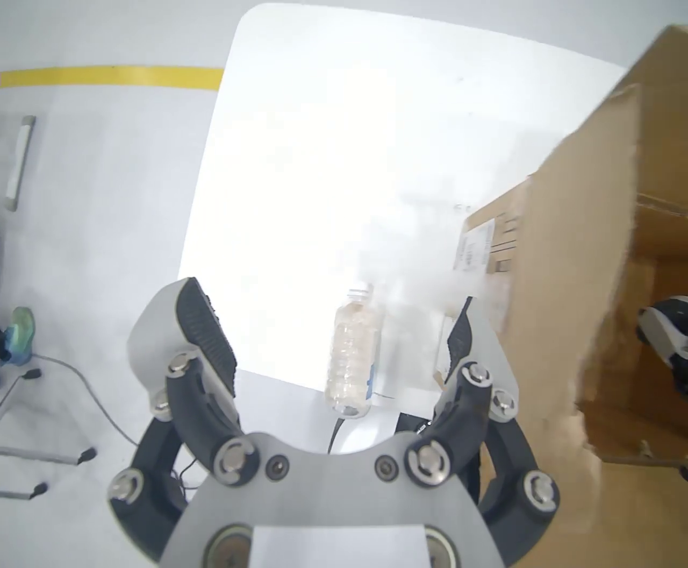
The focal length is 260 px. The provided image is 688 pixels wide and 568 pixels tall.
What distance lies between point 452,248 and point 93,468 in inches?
68.63

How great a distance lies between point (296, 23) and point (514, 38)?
33.9cm

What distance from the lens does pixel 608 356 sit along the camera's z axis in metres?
0.345

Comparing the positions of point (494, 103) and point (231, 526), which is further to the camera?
point (494, 103)

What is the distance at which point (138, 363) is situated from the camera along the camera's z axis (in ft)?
0.266

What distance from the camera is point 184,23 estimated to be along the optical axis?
40.80 inches

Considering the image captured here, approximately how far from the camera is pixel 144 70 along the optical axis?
1055 mm

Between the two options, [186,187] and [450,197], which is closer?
[450,197]

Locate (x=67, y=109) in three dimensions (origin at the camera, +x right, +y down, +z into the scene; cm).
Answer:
(-128.3, -85.3, 109.4)

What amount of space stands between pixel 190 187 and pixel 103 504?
1.524 m

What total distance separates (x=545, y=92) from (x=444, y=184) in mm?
206

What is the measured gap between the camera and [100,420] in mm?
1088

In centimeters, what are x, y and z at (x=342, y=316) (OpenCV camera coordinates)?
(1.0, 4.0, 35.8)

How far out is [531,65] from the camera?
1.148 feet

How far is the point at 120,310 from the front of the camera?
1073mm

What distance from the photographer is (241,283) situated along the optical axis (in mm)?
401
